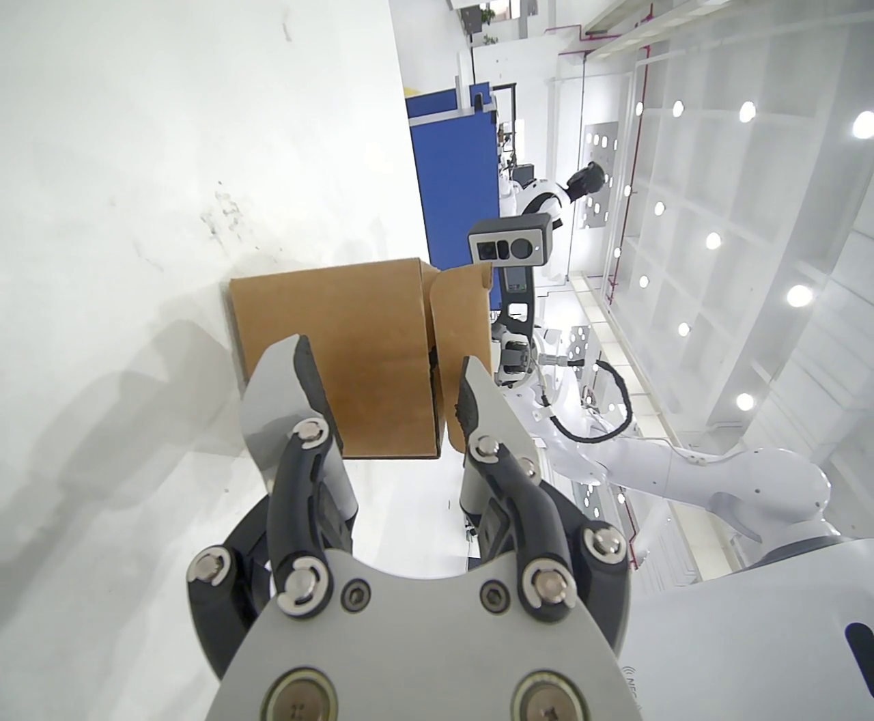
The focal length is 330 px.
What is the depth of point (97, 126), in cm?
8.6
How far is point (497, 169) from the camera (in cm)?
91.5
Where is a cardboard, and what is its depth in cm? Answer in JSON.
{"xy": [374, 323], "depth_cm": 13.0}
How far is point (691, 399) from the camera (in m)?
5.854
